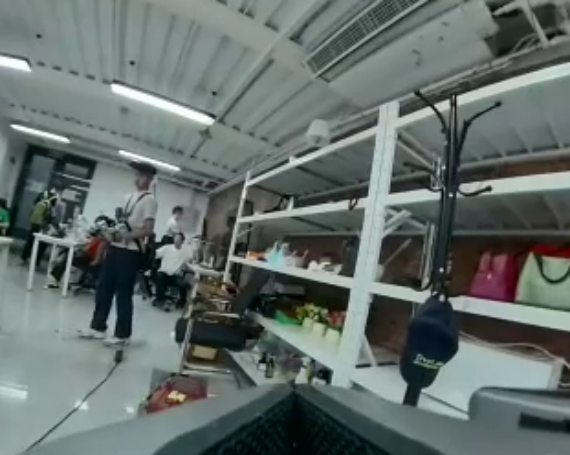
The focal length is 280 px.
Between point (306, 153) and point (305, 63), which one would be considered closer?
point (305, 63)

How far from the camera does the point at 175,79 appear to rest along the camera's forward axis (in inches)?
120.89

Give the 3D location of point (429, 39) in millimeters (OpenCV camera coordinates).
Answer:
(919, -1223, 1491)

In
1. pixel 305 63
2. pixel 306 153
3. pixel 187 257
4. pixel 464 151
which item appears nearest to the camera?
pixel 464 151

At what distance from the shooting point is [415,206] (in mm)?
1244

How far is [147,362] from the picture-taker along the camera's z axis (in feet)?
6.85

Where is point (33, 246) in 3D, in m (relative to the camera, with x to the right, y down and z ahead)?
(-3.442, 0.211, 3.051)

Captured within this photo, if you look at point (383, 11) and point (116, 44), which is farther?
point (116, 44)

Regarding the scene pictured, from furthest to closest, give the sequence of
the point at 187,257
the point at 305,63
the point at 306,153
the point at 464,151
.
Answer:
the point at 187,257, the point at 306,153, the point at 305,63, the point at 464,151

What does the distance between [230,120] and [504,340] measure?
4030mm

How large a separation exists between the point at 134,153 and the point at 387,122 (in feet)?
17.05

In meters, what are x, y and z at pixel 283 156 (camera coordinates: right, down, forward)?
(-0.028, -1.049, 4.061)

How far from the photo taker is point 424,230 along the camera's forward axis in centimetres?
170.1

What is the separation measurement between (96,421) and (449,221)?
6.276ft

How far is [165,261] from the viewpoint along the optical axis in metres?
4.39

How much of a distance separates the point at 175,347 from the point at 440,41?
3.44 metres

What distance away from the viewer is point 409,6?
1341 millimetres

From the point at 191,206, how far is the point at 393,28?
5722 mm

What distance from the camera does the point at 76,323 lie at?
2.42m

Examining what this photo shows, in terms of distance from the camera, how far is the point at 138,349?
2300 millimetres

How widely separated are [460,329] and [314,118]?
2.97m

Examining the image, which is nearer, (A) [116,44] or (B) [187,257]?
(A) [116,44]

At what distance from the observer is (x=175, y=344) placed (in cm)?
273.3
